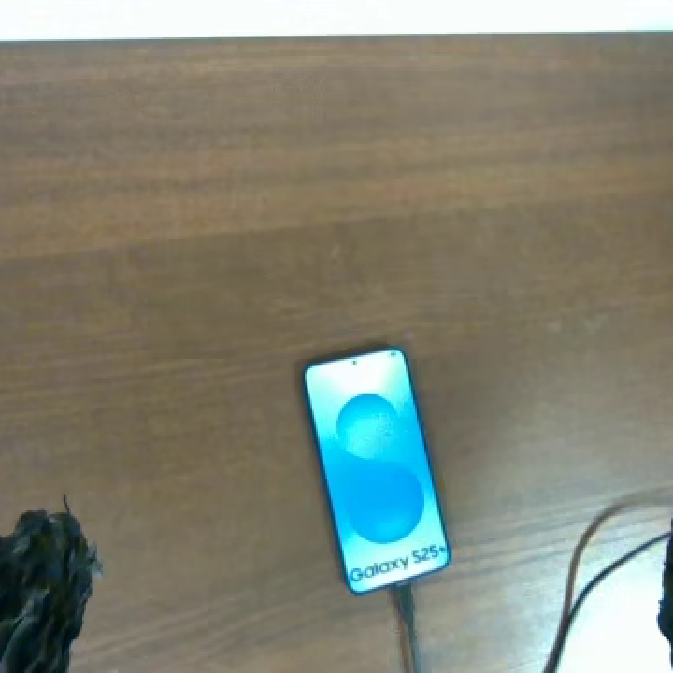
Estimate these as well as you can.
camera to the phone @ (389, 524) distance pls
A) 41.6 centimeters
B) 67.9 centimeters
A
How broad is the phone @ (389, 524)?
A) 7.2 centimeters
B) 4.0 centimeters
A
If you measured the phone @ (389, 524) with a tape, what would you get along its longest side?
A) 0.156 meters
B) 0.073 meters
A
